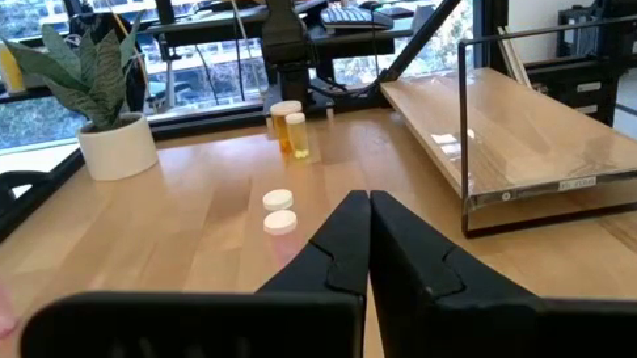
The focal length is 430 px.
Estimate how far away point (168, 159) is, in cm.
66.3
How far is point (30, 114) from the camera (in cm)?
294.9
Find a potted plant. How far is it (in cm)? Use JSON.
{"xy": [80, 71], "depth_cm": 56.5}
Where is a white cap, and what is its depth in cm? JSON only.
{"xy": [281, 222], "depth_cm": 34.0}
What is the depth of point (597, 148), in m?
0.421
